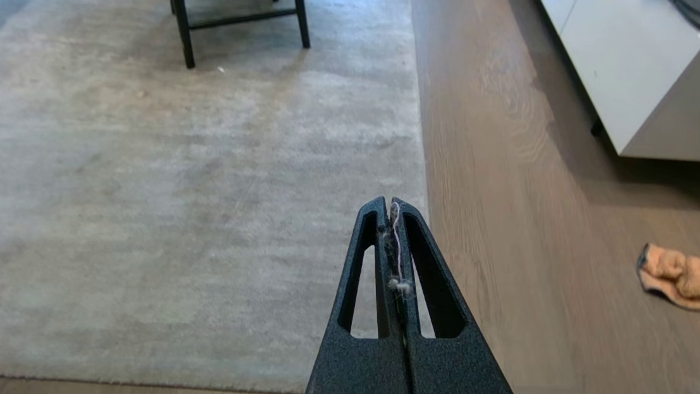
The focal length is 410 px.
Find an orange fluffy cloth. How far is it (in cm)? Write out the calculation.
Pixel: (673, 272)
Opposite edges: (672, 302), (688, 255)
Size in pixels = √((688 − 672)² + (302 − 255)²) = 50 px
Physical size ≈ 11.4 cm
Distance = focal length × physical size / size in pixels = 410 × 11.4 / 50 = 93.5 cm
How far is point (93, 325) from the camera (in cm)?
80.4
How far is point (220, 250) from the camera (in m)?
0.920
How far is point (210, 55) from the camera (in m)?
1.371
